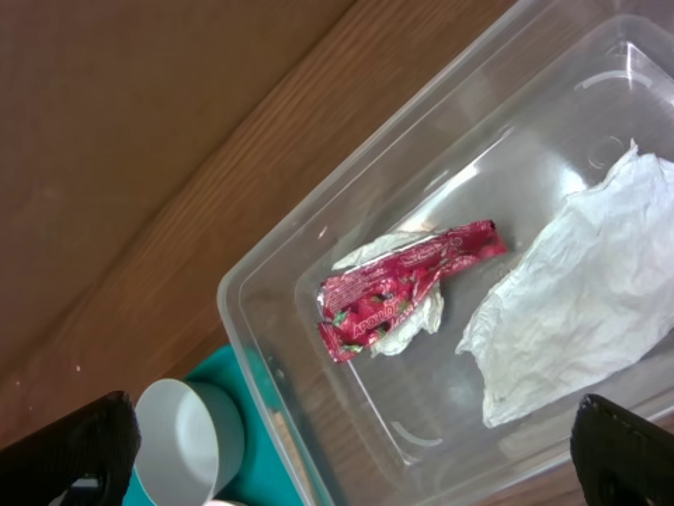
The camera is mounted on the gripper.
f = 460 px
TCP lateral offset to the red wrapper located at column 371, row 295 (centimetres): 1.2 right
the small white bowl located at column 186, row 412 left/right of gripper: left
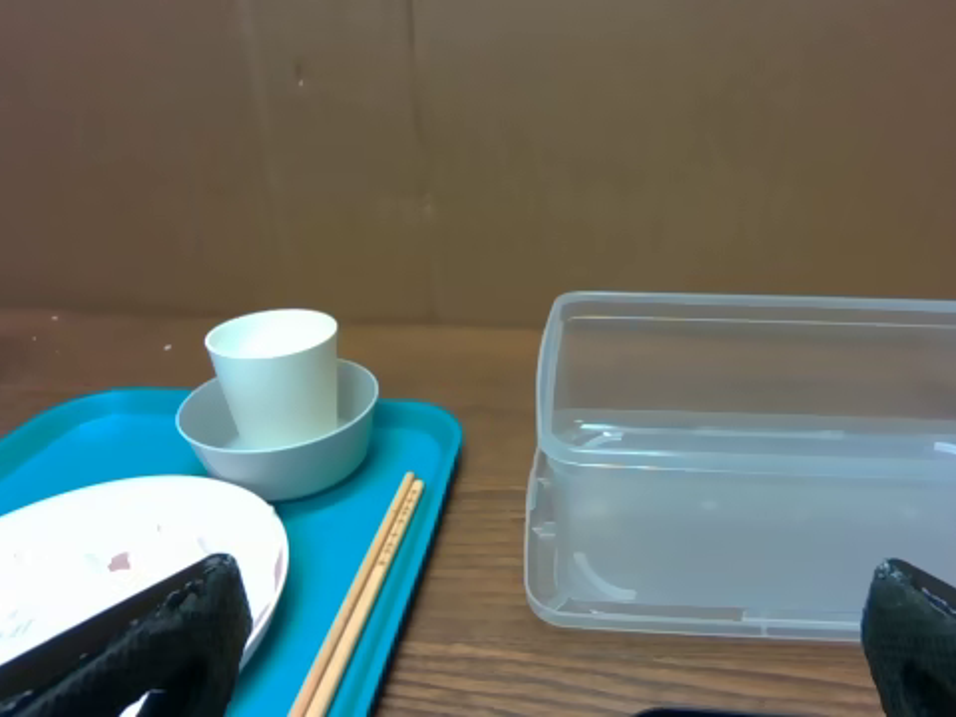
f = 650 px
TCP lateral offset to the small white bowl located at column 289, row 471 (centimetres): 15.1 left
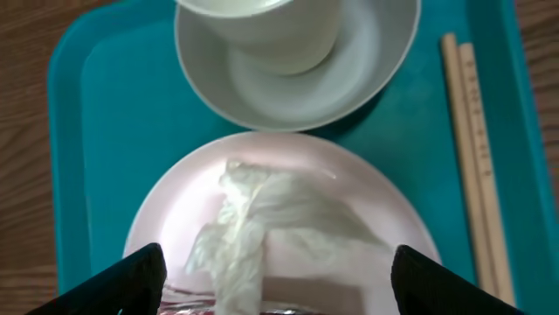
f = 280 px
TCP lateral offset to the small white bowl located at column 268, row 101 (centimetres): 0.6 left
